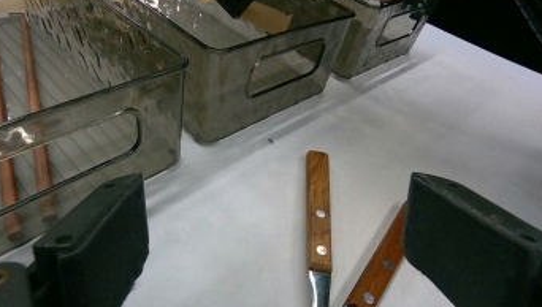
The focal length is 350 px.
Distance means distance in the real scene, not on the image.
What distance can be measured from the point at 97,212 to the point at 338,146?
23.2cm

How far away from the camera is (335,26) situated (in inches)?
10.85

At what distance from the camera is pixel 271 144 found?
0.877ft

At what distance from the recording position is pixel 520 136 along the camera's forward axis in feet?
1.179

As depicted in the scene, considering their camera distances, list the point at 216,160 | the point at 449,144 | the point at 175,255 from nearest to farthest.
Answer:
the point at 175,255
the point at 216,160
the point at 449,144

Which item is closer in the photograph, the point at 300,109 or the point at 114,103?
the point at 114,103

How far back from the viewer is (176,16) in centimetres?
39.2

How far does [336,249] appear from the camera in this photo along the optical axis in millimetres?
209

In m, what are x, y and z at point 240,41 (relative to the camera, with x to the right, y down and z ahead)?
(-0.034, -0.121, 0.378)

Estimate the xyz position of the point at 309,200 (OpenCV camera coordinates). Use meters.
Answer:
(0.024, 0.030, 0.220)

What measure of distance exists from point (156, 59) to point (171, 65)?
1.8cm

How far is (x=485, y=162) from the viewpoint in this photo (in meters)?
0.313

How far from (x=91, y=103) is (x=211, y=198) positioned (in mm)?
95

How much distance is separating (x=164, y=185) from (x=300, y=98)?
150mm

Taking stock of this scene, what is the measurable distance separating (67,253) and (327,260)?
15.2 cm

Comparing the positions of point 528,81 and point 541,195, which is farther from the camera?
point 528,81

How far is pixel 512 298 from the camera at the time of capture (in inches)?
2.63

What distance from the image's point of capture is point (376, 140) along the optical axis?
301 mm

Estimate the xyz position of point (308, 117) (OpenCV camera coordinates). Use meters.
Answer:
(0.032, -0.031, 0.303)

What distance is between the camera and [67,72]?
10.85 inches

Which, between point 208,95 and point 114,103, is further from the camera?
point 208,95

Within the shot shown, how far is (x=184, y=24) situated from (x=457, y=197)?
14.33 inches

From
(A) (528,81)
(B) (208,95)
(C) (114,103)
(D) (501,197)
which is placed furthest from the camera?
(A) (528,81)
